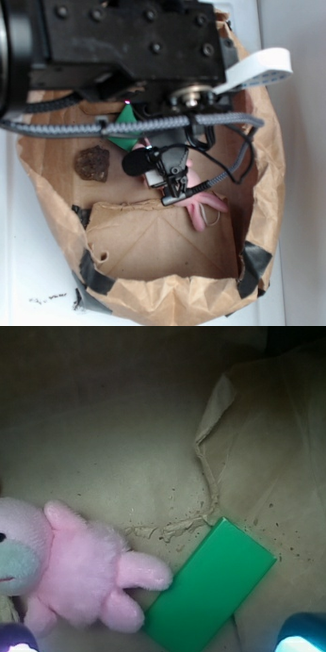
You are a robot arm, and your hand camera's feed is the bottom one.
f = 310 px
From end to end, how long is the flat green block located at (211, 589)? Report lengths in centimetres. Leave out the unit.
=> 6.1
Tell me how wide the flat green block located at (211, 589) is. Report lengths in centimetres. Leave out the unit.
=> 3.0
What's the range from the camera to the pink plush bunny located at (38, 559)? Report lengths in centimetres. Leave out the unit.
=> 11.1
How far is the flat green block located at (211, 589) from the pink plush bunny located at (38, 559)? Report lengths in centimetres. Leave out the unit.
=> 7.2
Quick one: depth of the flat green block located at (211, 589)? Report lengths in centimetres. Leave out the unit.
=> 13.3
